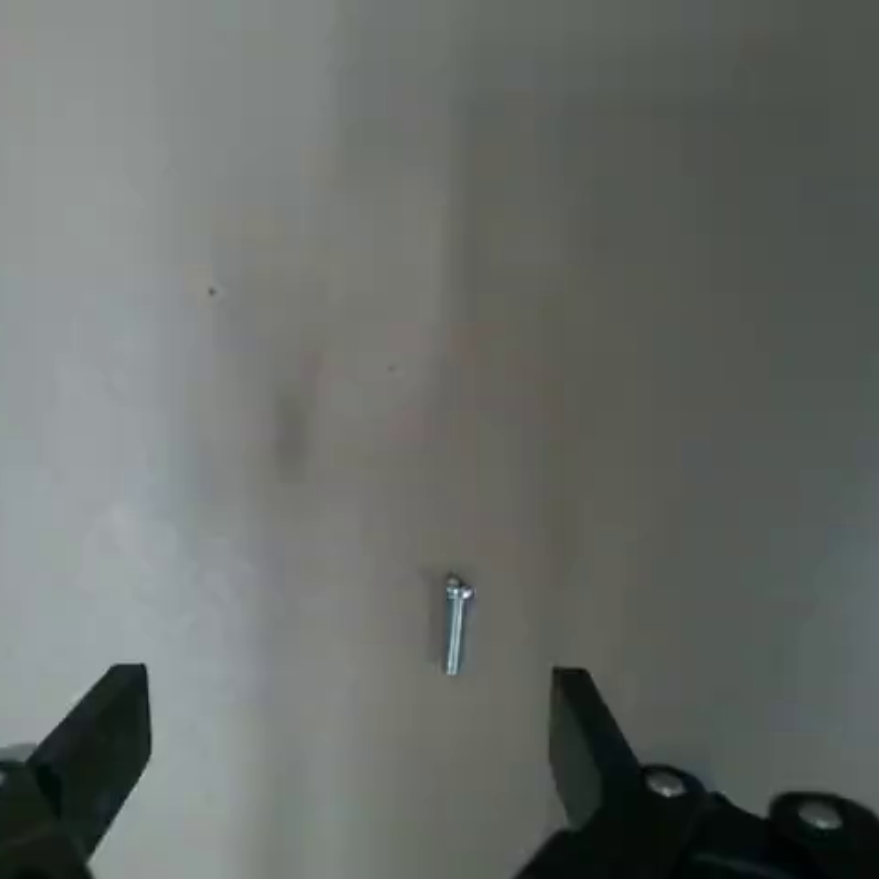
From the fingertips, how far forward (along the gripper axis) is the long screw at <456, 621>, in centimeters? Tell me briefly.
I'd say 7.4 centimetres.

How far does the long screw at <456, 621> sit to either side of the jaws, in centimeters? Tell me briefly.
Best guess: 2.8 centimetres right.

